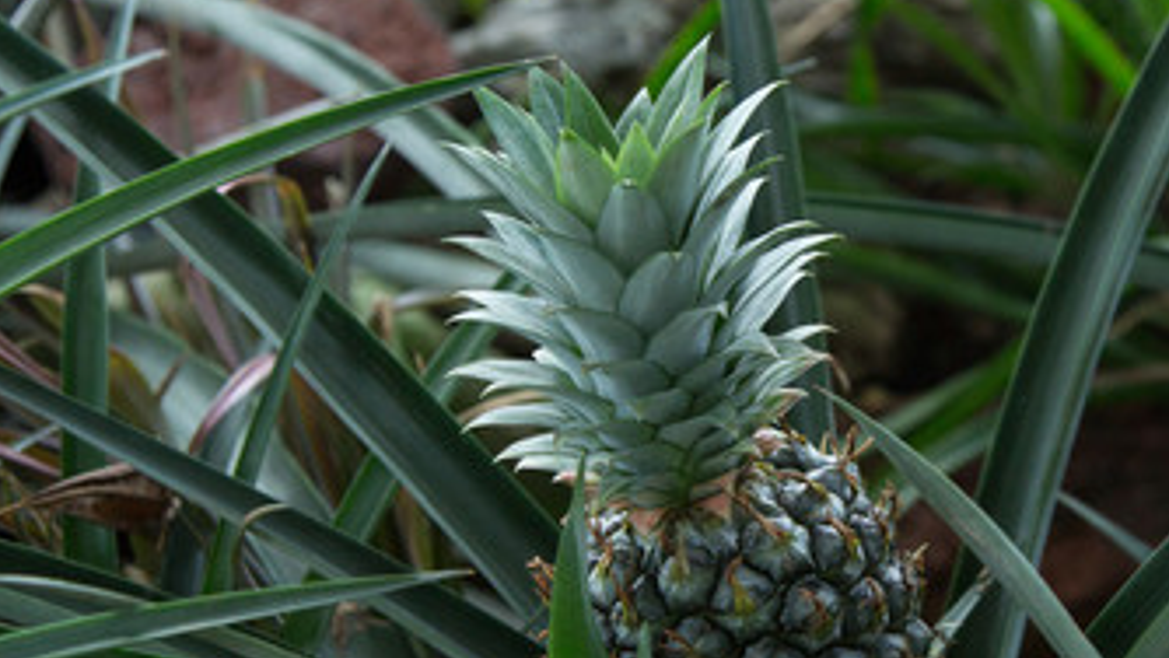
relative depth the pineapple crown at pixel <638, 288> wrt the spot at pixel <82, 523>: -18.5cm
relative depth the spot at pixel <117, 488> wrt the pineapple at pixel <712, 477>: 12.5cm
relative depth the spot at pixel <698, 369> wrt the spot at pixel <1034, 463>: -12.7cm
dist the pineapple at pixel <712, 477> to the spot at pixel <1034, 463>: 14.7cm
